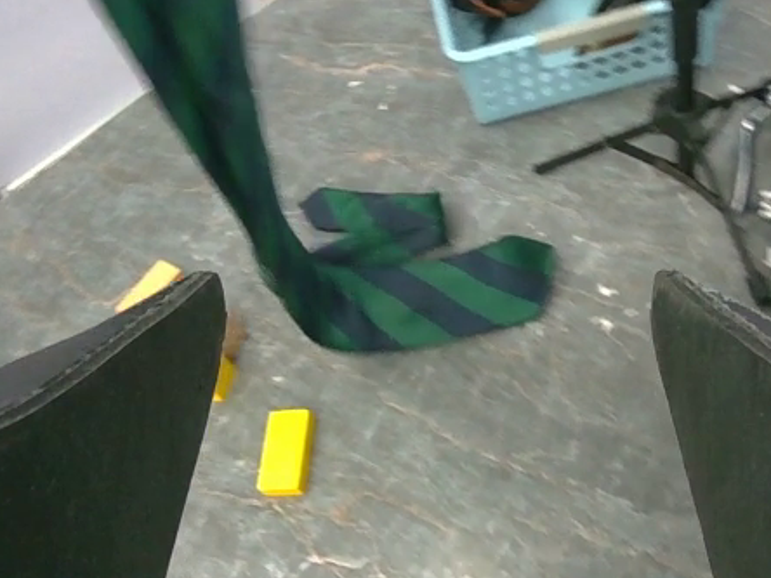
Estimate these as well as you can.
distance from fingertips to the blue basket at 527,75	43.9 cm.
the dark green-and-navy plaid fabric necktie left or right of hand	Left.
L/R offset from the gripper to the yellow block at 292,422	Left: 9.4 cm.
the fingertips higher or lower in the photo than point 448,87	Lower.
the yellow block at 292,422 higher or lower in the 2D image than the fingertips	Lower.
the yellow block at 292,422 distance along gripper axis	10.8 cm.
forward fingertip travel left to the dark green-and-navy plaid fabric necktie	18.5 cm.
